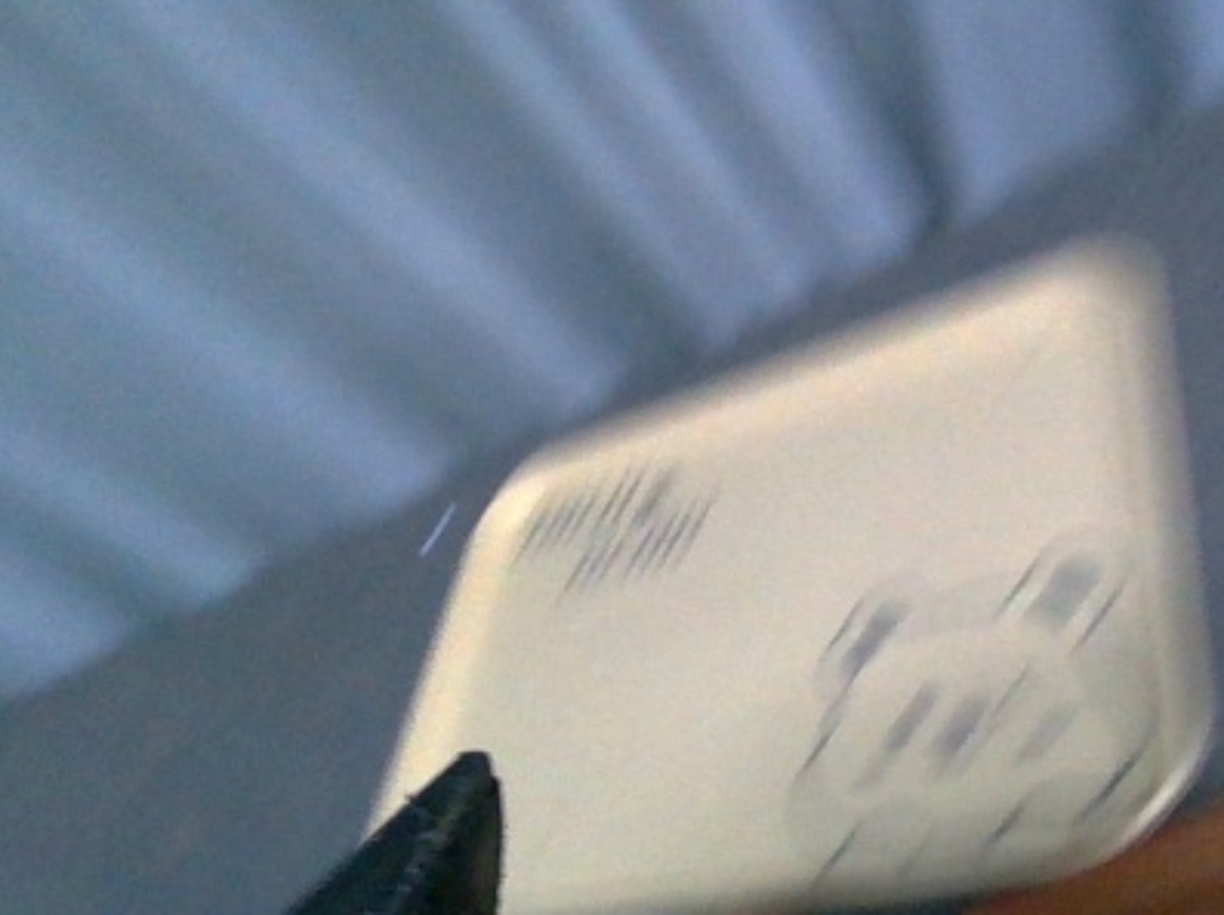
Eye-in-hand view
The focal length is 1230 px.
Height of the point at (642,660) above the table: 0.0 cm
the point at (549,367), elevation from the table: 2.9 cm
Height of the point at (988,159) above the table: 1.7 cm
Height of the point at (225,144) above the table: 19.0 cm
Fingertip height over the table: 20.1 cm
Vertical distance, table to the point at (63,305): 17.6 cm
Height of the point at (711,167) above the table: 7.9 cm
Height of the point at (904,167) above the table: 3.1 cm
